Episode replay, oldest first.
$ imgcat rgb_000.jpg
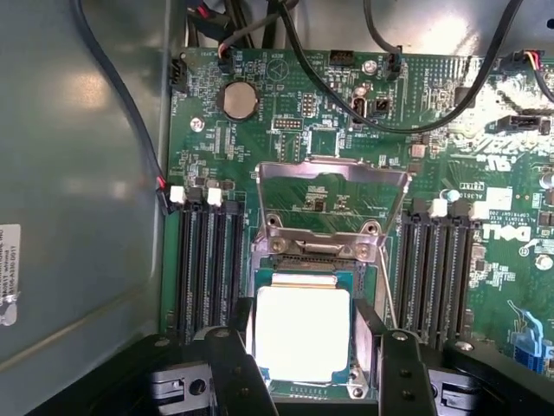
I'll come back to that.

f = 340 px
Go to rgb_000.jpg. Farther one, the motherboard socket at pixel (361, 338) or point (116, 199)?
Point (116, 199)
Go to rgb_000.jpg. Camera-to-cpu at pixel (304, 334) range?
14.0 centimeters
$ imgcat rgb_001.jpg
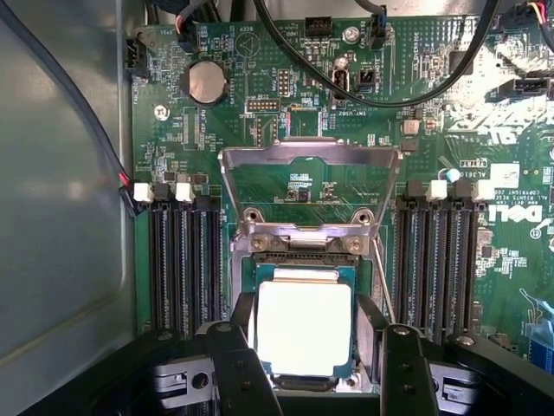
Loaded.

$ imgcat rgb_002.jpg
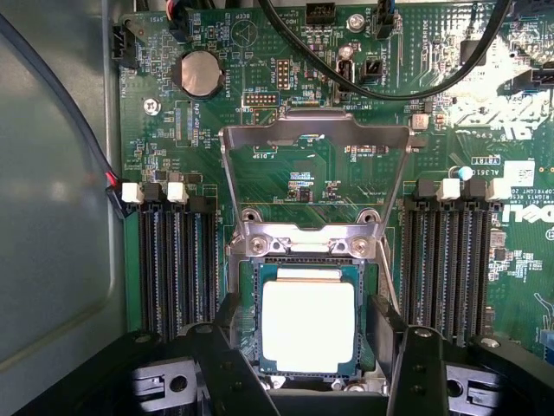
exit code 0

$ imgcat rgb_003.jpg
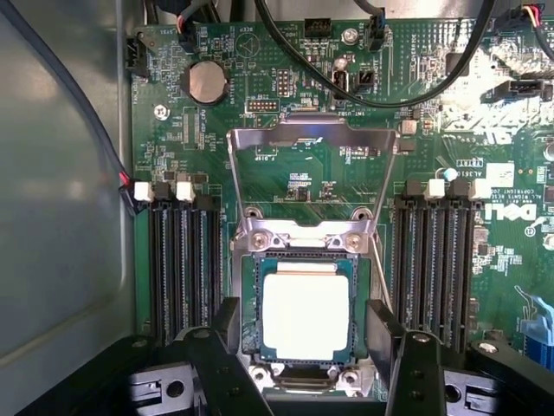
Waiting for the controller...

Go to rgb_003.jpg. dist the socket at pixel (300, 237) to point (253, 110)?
6.8 centimeters
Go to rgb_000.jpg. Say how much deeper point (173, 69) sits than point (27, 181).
8.3 centimeters
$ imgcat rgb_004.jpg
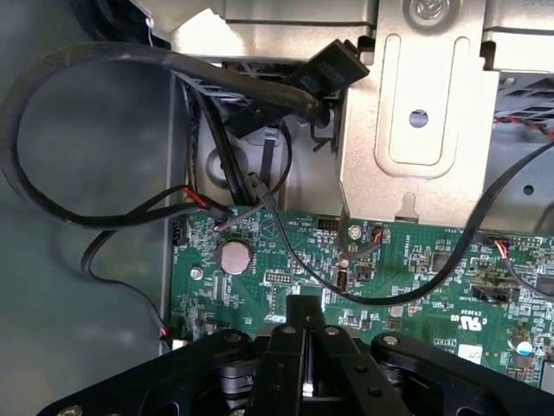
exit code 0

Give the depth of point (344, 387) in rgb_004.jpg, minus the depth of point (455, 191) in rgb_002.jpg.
-5.8 centimeters
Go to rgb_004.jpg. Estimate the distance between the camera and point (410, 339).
10.4 centimeters
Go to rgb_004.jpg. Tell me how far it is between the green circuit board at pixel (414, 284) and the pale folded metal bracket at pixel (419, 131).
11.6 centimeters
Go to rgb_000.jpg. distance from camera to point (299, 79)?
19.0 centimeters
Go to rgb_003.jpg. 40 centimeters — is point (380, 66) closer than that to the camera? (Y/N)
Y
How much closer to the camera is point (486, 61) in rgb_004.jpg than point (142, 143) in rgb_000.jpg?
6.1 centimeters
